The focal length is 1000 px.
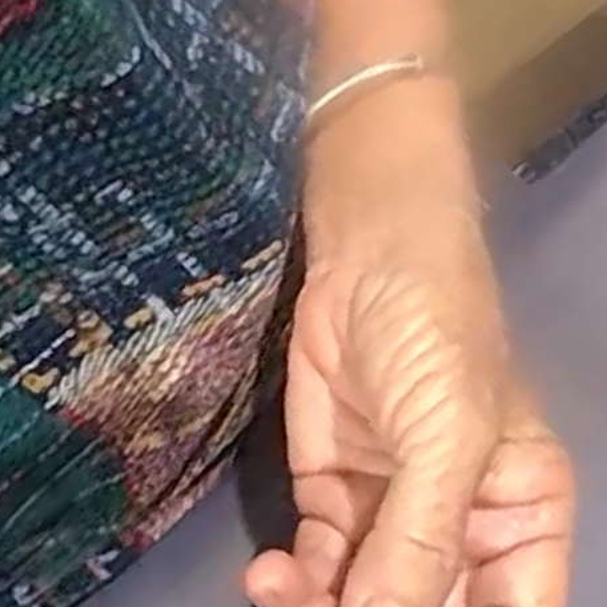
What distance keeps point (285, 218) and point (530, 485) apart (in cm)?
9.9

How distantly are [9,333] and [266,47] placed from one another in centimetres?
10.1

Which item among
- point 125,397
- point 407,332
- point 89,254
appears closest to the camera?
point 407,332

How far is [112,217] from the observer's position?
0.840 ft

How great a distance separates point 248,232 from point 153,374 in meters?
0.058

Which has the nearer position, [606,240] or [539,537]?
[539,537]

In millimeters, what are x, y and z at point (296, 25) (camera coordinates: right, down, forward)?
(-2, -76, 274)

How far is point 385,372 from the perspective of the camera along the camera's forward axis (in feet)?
0.768

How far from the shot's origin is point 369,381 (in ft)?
0.777

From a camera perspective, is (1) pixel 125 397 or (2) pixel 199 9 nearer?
(2) pixel 199 9

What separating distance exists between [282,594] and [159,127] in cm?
11.0

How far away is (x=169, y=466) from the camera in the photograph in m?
0.327

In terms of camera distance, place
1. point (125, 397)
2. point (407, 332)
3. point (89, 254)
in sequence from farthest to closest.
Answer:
1. point (125, 397)
2. point (89, 254)
3. point (407, 332)

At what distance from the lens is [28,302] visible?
0.275 metres

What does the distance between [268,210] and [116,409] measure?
0.086 metres

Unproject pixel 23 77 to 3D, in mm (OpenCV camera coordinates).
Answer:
(-58, -47, 218)

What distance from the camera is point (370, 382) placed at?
0.236 metres

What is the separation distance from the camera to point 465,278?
9.68 inches

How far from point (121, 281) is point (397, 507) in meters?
0.104

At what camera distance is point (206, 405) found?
31.4 centimetres

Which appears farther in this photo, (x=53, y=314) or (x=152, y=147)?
(x=53, y=314)

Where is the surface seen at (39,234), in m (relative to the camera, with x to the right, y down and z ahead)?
(-0.063, -0.017, 0.254)

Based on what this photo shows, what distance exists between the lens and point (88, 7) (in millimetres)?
206
